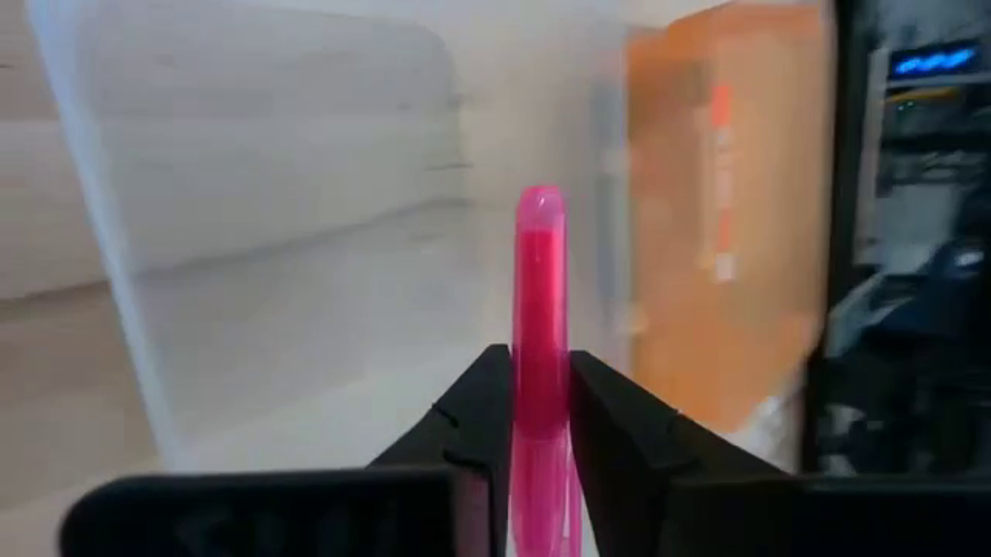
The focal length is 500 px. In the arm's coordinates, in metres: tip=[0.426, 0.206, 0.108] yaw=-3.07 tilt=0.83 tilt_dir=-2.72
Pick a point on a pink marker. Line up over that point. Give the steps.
Pink marker: at (541, 334)
Where the gripper would land: (348, 324)
Gap right in the picture ≈ -0.010 m, ignoring height (the point only appears right of the landing spot because of the viewpoint)
Gap up in the picture ≈ 0.010 m
Picture right, in the arm's axes = (cos(yaw), sin(yaw)) = (cos(-3.07), sin(-3.07)) = (-0.997, -0.072)
Picture up, in the arm's axes = (-sin(yaw), cos(yaw)) = (0.072, -0.997)
Move = gap right × picture right + gap up × picture up = -0.010 × (-0.997, -0.072) + 0.010 × (0.072, -0.997) = (0.011, -0.009) m
Goal = tip + move = (0.426, 0.206) + (0.011, -0.009) = (0.437, 0.197) m
Length of the move = √(0.011² + (-0.009)²) = 0.014 m
Lined up already (within 0.02 m)? 0.014 < 0.02, so yes
